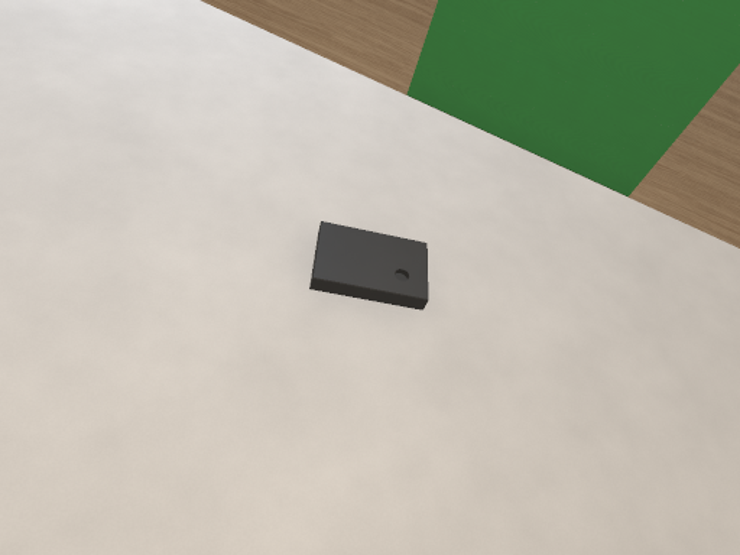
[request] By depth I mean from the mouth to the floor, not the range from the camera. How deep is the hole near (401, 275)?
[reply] 4mm
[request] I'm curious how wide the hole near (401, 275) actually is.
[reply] 9mm
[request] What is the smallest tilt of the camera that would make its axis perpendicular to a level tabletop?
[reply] 40 deg
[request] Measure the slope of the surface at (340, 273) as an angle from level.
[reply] 1 deg
